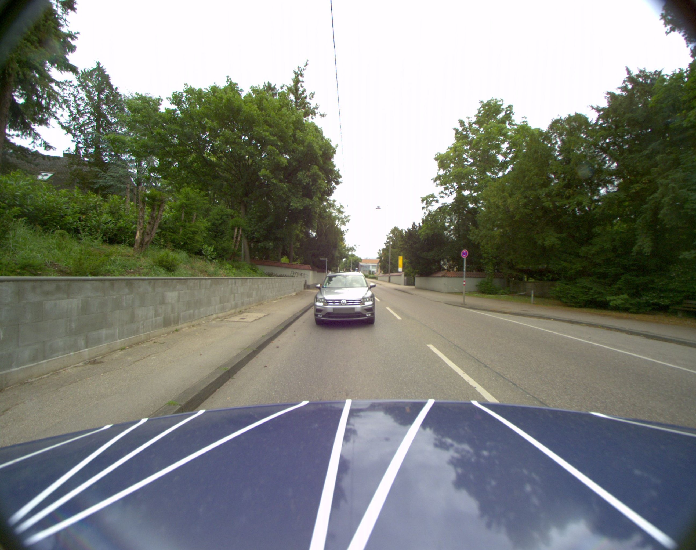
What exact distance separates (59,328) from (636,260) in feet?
58.3

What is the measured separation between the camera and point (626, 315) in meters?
10.4

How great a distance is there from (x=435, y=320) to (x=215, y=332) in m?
6.95

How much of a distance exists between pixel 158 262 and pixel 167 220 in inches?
152

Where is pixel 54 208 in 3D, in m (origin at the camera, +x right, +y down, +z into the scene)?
(-7.77, -1.83, 6.45)

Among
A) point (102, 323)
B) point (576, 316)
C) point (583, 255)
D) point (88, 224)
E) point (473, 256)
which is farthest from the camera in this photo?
point (473, 256)

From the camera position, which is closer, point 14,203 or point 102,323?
point 102,323

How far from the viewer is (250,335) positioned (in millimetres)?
6147

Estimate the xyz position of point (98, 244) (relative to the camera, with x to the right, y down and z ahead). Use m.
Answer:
(-7.84, -1.02, 7.62)

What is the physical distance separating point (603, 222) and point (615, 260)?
2.16 m

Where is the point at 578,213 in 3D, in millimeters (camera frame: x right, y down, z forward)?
(11781, -3295, 12559)

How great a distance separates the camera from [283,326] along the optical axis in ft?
24.4

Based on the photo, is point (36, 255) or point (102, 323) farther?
point (36, 255)

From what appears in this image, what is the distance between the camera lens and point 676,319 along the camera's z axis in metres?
9.45

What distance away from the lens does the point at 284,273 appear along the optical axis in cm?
2281

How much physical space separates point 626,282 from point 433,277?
48.2 feet

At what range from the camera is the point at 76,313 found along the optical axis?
3494 millimetres

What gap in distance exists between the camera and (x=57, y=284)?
4.41 m

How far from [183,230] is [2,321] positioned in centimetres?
789

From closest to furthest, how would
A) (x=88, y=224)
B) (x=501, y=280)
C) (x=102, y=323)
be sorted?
(x=102, y=323), (x=88, y=224), (x=501, y=280)

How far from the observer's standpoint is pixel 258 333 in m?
6.31

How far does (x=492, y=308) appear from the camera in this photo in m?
12.4

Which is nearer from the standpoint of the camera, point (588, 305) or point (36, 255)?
point (36, 255)
